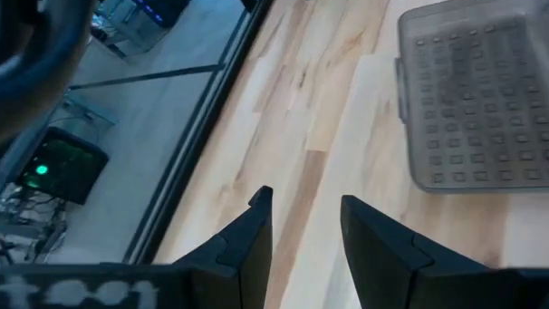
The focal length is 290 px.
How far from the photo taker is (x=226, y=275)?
5.4cm

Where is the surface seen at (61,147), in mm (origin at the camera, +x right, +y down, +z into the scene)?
(-1659, -56, 2312)

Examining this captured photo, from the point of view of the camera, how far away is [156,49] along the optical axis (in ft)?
10.29

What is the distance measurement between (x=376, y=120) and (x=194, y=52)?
2.60 m

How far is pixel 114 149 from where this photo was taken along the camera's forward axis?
256.2cm

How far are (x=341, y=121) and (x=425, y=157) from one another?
4.40 inches

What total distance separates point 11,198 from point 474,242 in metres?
3.19

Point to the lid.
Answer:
(485,93)

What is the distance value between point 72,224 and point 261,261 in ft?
9.31

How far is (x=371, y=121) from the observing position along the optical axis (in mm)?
340

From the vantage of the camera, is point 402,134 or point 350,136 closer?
point 402,134

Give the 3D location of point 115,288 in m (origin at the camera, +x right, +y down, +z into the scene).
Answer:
(-0.019, 0.016, 0.035)

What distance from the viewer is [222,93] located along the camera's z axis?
516mm

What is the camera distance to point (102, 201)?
89.52 inches

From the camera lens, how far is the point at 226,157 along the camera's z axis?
1.474 ft

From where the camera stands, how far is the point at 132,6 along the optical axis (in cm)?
327.6

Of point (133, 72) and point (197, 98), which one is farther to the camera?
point (133, 72)
